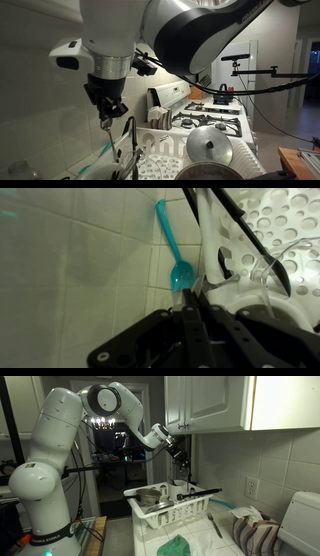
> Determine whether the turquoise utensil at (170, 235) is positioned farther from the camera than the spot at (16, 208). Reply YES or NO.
YES.
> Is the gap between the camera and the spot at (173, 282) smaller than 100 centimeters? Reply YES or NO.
YES.
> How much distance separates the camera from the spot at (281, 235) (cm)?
Roughly 34.1 centimeters.
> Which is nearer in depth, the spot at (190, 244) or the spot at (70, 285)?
The spot at (70, 285).
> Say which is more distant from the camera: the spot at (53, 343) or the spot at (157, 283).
The spot at (157, 283).
